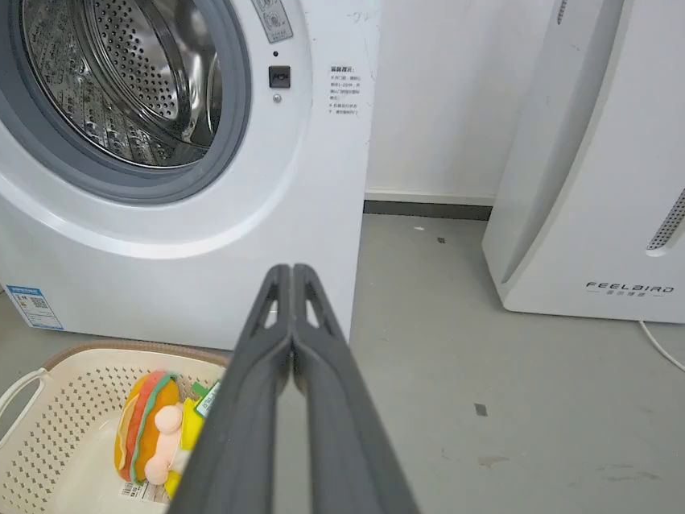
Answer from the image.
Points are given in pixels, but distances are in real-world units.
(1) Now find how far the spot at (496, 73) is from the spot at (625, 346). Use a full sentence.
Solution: The vector from the spot at (625, 346) to the spot at (496, 73) has a length of 57.8cm.
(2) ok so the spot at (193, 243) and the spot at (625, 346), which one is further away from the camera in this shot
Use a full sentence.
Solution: In terms of distance to the camera, between the spot at (193, 243) and the spot at (625, 346) the larger belongs to the spot at (625, 346).
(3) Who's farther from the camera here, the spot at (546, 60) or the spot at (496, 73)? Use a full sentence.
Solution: Between the spot at (546, 60) and the spot at (496, 73), the more distant from the lens is the spot at (496, 73).
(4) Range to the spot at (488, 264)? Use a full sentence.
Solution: The spot at (488, 264) is at a depth of 91.4cm.
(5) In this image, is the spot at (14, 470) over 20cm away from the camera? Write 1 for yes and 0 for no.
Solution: 1
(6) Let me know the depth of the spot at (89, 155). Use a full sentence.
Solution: The spot at (89, 155) lies at roughly 52.8cm from the camera.
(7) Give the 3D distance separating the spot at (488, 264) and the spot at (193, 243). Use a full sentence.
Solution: The direct distance between the spot at (488, 264) and the spot at (193, 243) works out to 64.3cm.
